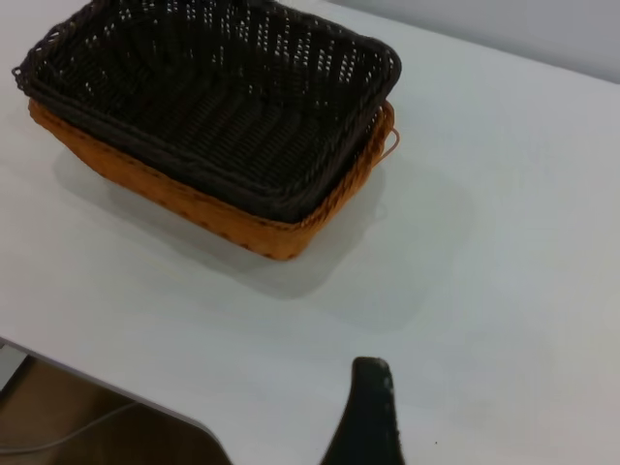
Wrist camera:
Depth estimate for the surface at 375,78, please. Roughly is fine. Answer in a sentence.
The z-distance from the camera to the surface at 375,78 is 51 cm.
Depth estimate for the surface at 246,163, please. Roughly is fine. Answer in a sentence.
The z-distance from the camera to the surface at 246,163 is 57 cm.
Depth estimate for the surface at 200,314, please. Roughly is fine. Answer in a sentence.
The z-distance from the camera to the surface at 200,314 is 49 cm.
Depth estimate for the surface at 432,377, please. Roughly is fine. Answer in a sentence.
The z-distance from the camera to the surface at 432,377 is 46 cm.
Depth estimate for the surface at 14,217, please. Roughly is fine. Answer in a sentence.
The z-distance from the camera to the surface at 14,217 is 55 cm.
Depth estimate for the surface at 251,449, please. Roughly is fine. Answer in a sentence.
The z-distance from the camera to the surface at 251,449 is 43 cm.
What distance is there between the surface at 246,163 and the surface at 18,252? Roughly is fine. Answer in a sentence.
The surface at 246,163 and the surface at 18,252 sit about 22 cm from each other.
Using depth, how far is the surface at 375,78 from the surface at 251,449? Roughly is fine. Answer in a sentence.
The distance from the surface at 375,78 to the surface at 251,449 is 32 cm.
